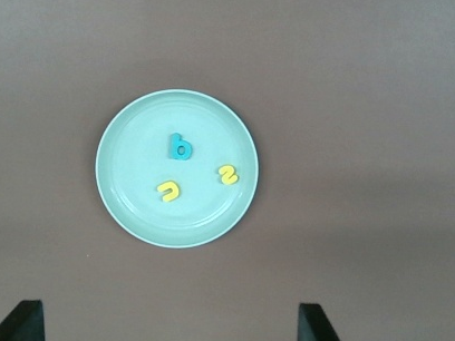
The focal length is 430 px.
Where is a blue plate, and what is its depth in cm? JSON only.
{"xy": [174, 136], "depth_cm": 53.8}
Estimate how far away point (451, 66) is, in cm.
52.9
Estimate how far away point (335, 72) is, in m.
0.531
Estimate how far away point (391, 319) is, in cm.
59.2
